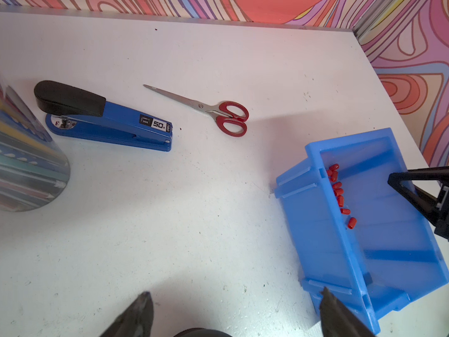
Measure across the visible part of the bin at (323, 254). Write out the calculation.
True size ≈ 24.4 cm
Opposite edges: (319, 141), (389, 312)
Size in the image = √((389 − 319)² + (312 − 141)²) = 185 px
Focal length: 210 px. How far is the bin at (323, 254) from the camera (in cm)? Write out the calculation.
Depth = focal length × true size ÷ size in the image = 210 × 24.4 ÷ 185 = 27.7 cm
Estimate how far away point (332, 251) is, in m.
0.257
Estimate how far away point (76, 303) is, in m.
0.228
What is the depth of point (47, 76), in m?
0.294
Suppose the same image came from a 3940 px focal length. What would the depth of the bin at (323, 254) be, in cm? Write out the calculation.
Depth = focal length × true size ÷ size in the image = 3940 × 24.4 ÷ 185 = 519.7 cm
